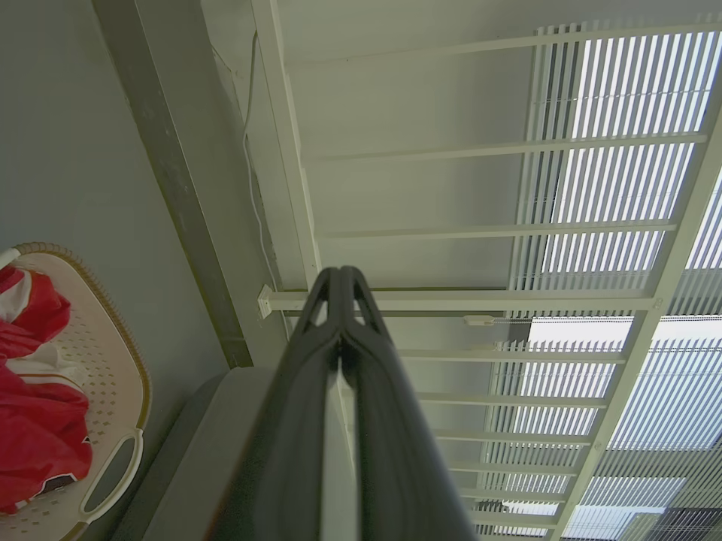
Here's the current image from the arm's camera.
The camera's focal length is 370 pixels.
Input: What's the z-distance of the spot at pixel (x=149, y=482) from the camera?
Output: approximately 572mm
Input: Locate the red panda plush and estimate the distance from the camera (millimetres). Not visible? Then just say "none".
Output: none
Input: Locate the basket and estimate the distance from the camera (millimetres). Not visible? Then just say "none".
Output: (x=127, y=361), 447mm
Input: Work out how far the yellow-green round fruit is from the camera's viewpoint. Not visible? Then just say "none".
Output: none
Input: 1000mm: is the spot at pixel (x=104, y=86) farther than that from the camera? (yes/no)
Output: no
